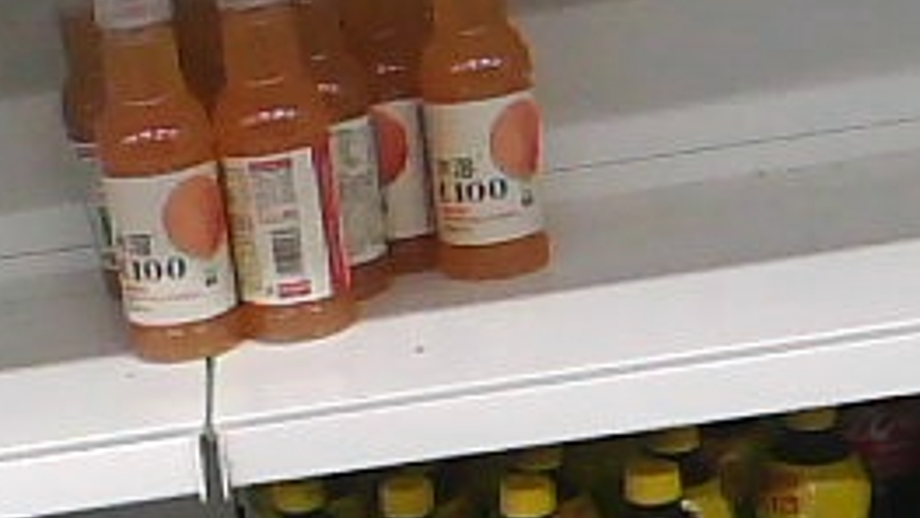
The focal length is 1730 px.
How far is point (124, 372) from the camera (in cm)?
94.4
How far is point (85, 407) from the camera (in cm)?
90.0
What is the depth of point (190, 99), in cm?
90.9
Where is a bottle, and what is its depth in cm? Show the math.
Position in the image: (477, 71)
Opposite edges: (426, 104), (530, 93)
Size in pixels = sqrt((530 - 426)**2 + (104 - 93)**2) = 105 px
Physical size ~ 5.8 cm
Depth = focal length * physical size / size in pixels = 1730 * 5.8 / 105 = 95.6 cm
